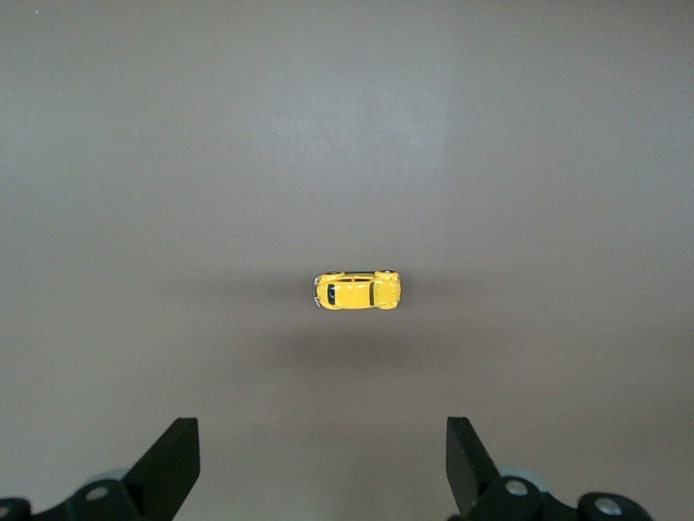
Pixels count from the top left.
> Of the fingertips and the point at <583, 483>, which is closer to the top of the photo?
the fingertips
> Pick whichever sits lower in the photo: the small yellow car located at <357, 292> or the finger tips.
the finger tips
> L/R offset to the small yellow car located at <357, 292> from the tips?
right by 0.018 m
